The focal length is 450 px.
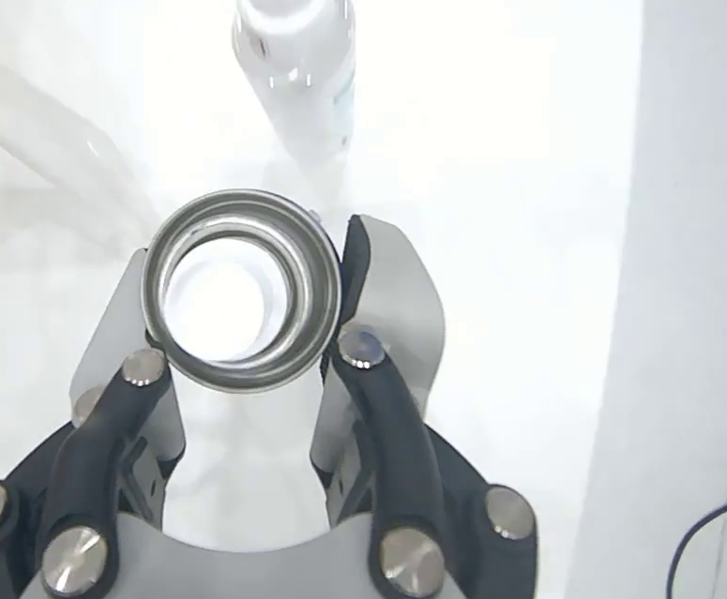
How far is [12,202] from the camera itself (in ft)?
0.735

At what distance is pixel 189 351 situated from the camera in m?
0.092

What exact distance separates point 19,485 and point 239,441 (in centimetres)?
17.2

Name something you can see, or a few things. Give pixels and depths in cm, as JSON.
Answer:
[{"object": "white spray bottle", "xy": [293, 38], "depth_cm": 10.4}, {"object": "small round can", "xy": [222, 310], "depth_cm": 9.3}]

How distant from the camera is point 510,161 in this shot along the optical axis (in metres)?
0.225

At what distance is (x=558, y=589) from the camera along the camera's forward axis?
23.9cm

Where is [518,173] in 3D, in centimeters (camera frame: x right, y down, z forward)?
(7.2, -5.7, 22.5)

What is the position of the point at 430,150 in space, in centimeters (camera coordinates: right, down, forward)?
(3.2, -7.0, 22.4)

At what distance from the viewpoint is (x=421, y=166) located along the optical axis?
0.225 meters

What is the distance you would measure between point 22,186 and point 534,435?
295 mm

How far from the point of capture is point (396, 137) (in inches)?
8.79

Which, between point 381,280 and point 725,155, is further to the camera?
point 725,155

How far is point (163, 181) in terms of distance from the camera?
224 millimetres

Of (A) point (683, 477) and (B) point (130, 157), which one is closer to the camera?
(B) point (130, 157)

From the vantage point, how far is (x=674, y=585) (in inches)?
33.41

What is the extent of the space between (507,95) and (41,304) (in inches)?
10.60

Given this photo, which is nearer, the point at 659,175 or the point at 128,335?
the point at 128,335

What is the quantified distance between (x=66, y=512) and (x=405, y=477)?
49 mm
